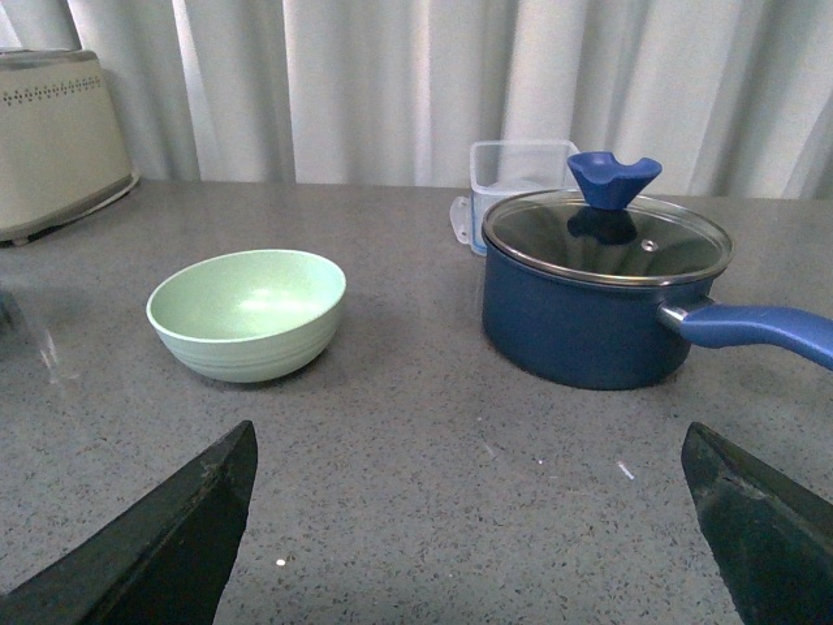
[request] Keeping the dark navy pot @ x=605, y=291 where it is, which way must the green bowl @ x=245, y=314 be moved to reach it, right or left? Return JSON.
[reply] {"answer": "right"}
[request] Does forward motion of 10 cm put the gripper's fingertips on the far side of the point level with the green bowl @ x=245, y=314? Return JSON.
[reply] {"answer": false}
